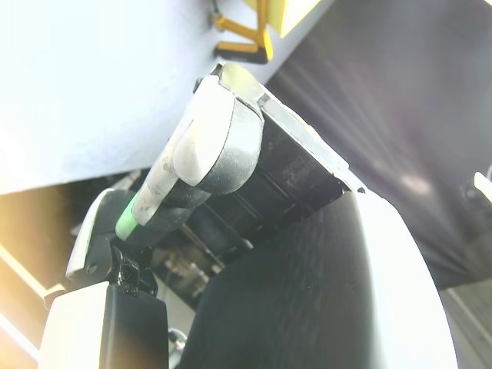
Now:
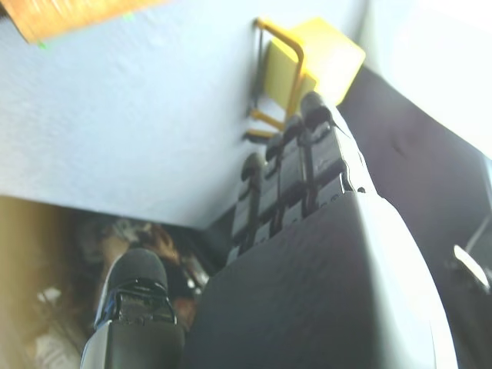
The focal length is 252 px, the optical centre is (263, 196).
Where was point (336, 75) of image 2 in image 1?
out of view
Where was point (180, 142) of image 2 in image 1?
[124, 84]
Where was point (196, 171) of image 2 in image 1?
[163, 110]
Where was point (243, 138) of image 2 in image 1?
[213, 54]
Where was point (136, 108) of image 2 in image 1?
[32, 64]
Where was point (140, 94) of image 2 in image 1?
[25, 44]
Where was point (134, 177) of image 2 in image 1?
[84, 139]
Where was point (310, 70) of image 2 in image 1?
out of view
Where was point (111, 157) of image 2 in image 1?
[38, 130]
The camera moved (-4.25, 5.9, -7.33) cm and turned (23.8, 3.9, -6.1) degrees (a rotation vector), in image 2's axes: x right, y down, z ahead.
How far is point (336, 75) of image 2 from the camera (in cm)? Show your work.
Match in image 1: out of view, so can't triangulate
Estimated depth ~ 33.6 cm
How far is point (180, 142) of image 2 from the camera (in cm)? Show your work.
Match in image 1: (124, 84)
Lens distortion: small
Corrected for the turn = (124, 84) rotated by (-23.8, -3.9, 6.1) degrees = (123, 180)
Shift in x = 123 - 180 = -57 px
Pixels from centre = 123 - 263 = -140 px
Depth = (focal length * move right - pixels from centre * move ahead) / shift = (252 * (-4.25) - (-140) * (-7.33)) / (-57) = (-1071 - 1026.2) / (-57) = -2097.2 / (-57) = 36.8 cm
